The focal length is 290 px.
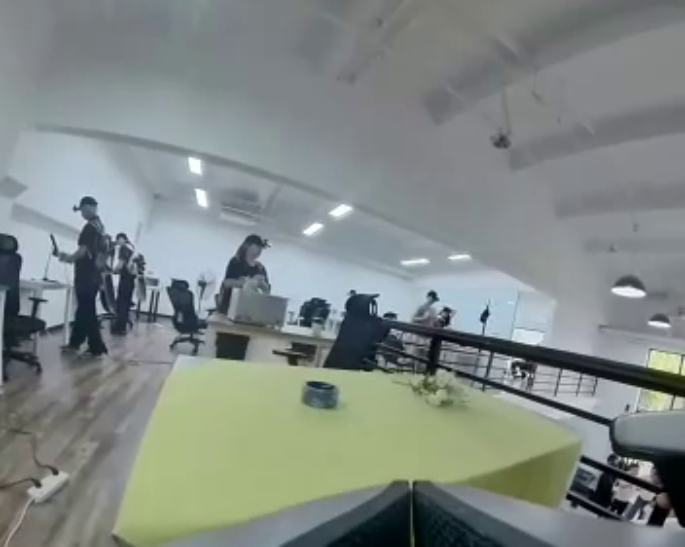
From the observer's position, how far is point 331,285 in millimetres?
6475

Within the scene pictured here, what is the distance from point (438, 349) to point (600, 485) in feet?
18.441

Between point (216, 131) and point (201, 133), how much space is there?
138mm

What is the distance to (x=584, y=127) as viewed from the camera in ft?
8.947

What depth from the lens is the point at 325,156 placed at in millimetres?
3016

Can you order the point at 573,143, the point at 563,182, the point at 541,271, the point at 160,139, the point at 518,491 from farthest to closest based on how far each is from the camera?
1. the point at 541,271
2. the point at 563,182
3. the point at 573,143
4. the point at 160,139
5. the point at 518,491

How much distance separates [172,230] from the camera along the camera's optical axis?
6.079 metres

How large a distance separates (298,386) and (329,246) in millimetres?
5751

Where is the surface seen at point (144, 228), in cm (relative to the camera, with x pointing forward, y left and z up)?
(594.2, 411.4, 105.8)

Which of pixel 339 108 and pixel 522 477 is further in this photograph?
pixel 339 108

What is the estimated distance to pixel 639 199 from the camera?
9.916 ft

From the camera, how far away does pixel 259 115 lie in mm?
2793

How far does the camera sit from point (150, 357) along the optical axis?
3509 mm

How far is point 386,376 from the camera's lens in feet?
3.724

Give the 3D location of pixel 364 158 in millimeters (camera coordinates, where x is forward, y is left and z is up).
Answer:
(3171, -210, 1234)

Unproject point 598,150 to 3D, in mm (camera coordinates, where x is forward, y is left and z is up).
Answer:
(2905, -3134, 1795)

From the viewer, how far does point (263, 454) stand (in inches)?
15.26

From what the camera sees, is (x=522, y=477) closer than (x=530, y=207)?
Yes

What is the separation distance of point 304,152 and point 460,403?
2762 millimetres

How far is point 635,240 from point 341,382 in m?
5.947

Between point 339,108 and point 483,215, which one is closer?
point 339,108

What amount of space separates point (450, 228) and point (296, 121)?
6.993ft

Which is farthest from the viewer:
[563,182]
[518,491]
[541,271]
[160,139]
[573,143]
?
[541,271]
